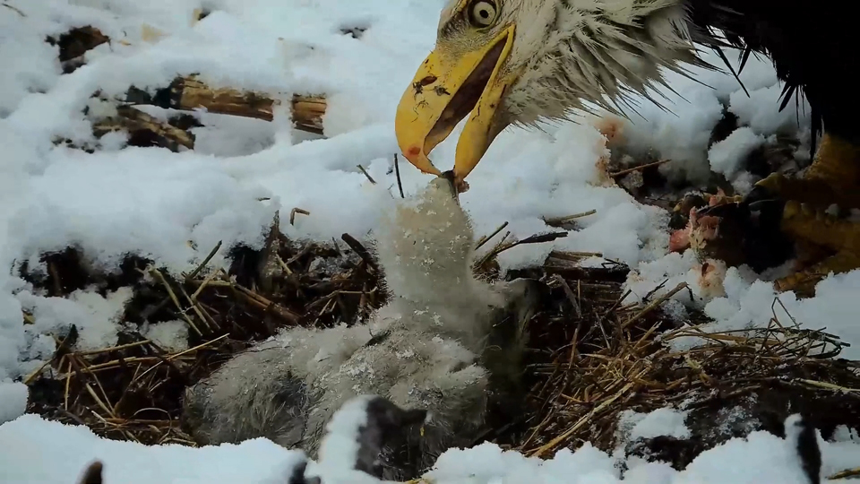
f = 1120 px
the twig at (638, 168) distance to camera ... 65.4 centimetres
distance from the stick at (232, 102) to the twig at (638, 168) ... 23.7 centimetres
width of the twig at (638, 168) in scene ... 0.3 centimetres
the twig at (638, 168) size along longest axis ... 3.6 centimetres
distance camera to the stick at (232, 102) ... 63.3 centimetres
